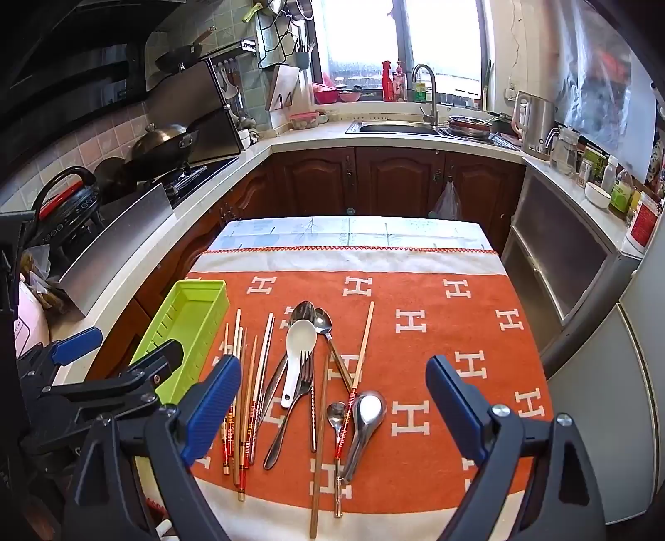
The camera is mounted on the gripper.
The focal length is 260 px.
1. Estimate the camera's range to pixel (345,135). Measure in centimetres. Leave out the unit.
91.3
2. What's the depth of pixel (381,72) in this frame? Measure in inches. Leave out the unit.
43.7
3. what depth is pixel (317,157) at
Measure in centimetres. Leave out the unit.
94.7
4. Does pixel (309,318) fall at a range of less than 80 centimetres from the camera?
Yep
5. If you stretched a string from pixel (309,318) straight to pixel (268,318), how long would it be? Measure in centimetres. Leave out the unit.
7.5
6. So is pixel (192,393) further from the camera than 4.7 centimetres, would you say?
Yep
